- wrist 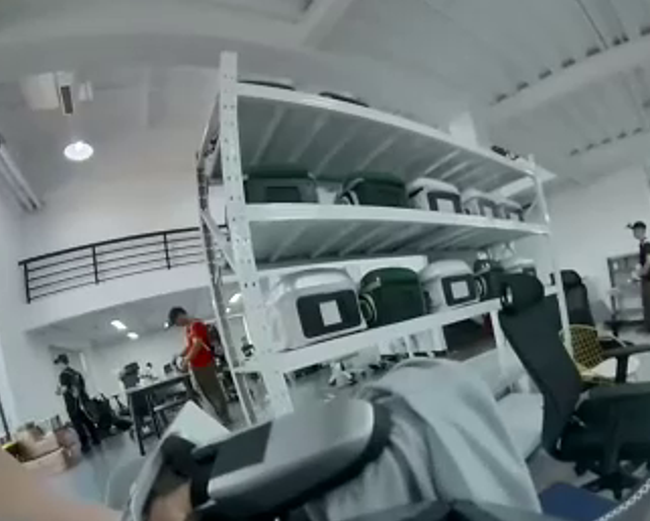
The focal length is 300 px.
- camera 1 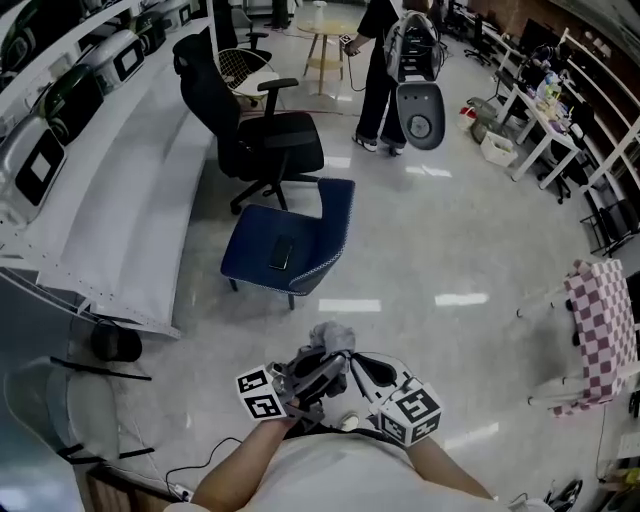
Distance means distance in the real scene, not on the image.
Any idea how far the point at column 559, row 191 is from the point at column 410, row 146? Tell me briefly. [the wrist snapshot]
Roughly 4.70 m.
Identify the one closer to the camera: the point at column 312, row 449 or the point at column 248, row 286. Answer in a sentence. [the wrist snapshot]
The point at column 312, row 449 is nearer the lens.
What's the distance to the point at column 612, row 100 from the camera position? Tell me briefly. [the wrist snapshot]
2.29 m or so.
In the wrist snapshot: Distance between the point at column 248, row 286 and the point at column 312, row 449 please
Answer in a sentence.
I'd say 0.79 m.
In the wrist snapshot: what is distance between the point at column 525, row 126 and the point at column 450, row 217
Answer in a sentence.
It's about 2.74 m.
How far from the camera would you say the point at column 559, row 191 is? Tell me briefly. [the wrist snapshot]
Depth: 4.45 m.
